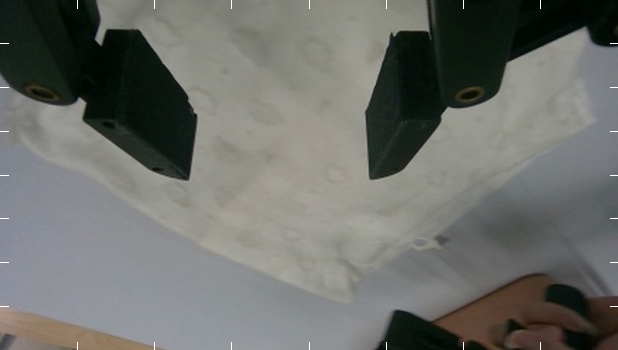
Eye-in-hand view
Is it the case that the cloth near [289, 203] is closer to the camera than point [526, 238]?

yes

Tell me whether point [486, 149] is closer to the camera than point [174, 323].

yes

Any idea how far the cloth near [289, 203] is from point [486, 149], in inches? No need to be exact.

6

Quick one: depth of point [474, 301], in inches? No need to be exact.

14

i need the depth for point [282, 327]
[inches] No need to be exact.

14

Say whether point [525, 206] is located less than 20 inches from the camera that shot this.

yes

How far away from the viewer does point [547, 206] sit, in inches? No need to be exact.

10

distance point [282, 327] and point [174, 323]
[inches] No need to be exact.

4

